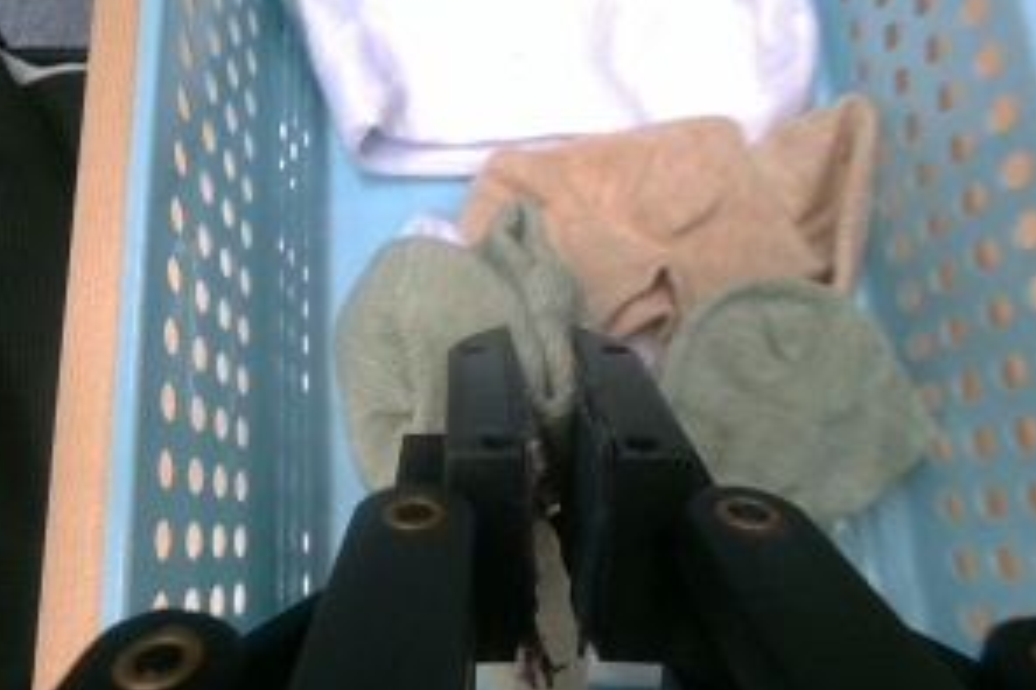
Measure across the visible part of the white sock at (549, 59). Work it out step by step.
Real size ≈ 16.6 cm
Edges: (313, 59), (817, 59)
Size in the image = 817 − 313 = 504 px
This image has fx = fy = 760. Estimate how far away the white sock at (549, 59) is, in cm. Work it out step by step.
Distance from the camera = focal length × real size ÷ size in the image = 760 × 16.6 ÷ 504 = 25.0 cm
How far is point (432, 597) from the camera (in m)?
0.062
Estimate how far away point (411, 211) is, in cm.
25.0
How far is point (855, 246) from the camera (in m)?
0.219
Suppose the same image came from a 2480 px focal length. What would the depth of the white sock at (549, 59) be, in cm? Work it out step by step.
Distance from the camera = focal length × real size ÷ size in the image = 2480 × 16.6 ÷ 504 = 81.7 cm
